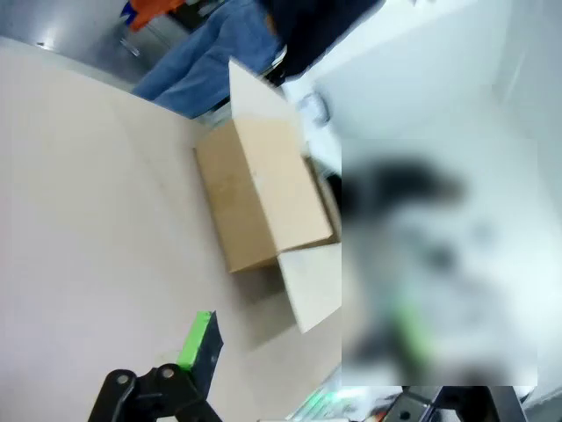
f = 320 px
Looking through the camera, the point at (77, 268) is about 11.4 inches away.
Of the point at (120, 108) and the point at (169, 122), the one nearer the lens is the point at (120, 108).
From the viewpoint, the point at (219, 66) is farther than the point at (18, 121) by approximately 32.4 inches.
